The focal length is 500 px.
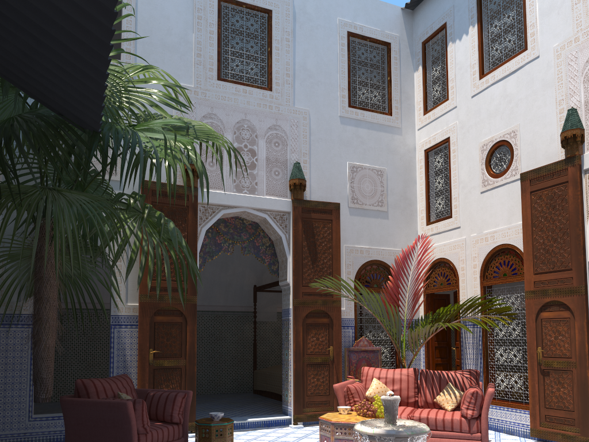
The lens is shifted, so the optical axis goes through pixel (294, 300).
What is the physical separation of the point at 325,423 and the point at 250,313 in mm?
4499

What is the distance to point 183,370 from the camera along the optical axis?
504cm

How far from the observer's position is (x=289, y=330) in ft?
18.6

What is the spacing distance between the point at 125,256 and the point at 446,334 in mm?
3892

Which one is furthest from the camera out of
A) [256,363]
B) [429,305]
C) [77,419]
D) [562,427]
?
[256,363]

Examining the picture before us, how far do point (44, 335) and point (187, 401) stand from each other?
3.82ft

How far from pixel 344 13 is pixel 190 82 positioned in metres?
2.28

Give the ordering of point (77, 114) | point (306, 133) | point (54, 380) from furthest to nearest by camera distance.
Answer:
point (54, 380)
point (306, 133)
point (77, 114)

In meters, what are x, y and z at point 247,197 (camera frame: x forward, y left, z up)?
(5.51, 0.51, 1.12)

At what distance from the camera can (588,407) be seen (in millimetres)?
4187

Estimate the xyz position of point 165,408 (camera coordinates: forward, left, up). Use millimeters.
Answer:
(3876, 993, -828)

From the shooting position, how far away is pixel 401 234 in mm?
6327

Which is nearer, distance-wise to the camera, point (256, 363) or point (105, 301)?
point (105, 301)

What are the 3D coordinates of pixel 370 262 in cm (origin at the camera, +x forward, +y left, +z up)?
(611, -92, 47)

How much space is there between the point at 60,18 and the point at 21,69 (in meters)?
0.81

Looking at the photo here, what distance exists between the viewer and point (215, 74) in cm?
548

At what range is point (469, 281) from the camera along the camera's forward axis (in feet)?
18.3

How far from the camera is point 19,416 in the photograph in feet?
14.8

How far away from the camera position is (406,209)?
6.38m

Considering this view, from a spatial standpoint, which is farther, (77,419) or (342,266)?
(342,266)

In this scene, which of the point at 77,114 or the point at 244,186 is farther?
the point at 244,186

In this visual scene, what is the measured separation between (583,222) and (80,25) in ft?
13.3

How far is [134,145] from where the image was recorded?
3.01 m
